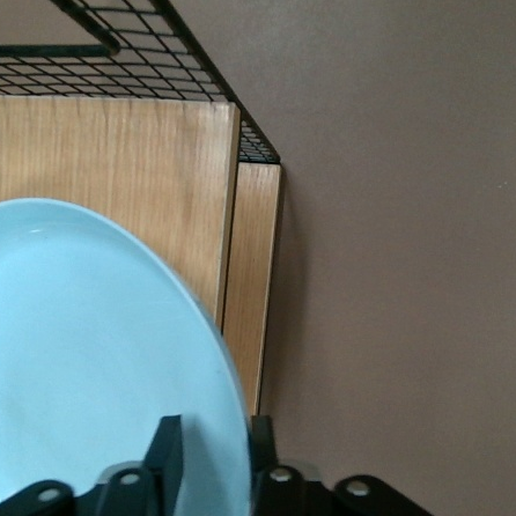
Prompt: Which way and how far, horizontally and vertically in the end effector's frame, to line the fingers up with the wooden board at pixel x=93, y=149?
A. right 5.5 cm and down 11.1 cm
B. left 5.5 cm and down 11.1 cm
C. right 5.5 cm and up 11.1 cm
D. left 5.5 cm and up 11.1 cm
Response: D

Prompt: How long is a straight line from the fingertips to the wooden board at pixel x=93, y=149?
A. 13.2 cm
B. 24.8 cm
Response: A

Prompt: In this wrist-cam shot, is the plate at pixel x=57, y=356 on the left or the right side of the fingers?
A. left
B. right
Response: A

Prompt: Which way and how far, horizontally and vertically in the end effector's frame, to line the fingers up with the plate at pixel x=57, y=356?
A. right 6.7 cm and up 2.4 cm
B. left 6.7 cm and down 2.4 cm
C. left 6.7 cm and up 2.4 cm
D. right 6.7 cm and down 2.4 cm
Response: C

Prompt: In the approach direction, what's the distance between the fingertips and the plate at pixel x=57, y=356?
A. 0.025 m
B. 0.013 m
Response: A

